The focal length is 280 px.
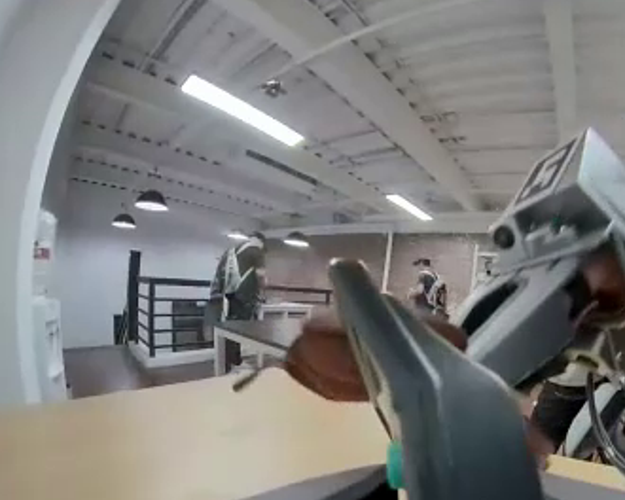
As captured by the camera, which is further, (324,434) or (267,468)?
(324,434)

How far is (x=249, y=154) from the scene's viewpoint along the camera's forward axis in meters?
4.442

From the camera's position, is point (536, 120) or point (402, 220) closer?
point (536, 120)

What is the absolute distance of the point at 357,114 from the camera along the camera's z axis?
3.345 meters

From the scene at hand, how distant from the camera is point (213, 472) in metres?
0.374

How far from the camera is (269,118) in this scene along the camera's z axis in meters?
2.801

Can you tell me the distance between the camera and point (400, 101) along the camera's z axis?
2.888m

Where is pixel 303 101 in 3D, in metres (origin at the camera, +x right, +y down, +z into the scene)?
(-0.173, -1.665, 3.331)

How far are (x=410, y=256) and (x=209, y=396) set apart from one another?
437.7 centimetres

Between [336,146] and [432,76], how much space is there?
6.069ft

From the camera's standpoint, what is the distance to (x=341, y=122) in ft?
11.746

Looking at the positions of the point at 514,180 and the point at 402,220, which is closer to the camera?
the point at 514,180

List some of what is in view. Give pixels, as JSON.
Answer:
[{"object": "cloth", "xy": [319, 364]}, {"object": "calculator", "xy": [449, 453]}]

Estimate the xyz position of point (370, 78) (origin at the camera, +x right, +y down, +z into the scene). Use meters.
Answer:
(0.418, -1.601, 2.585)

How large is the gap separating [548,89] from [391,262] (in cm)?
339.0

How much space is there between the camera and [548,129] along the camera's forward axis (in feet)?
7.994

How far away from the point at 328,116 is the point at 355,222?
2.149 metres

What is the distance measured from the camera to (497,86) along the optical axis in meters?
2.253
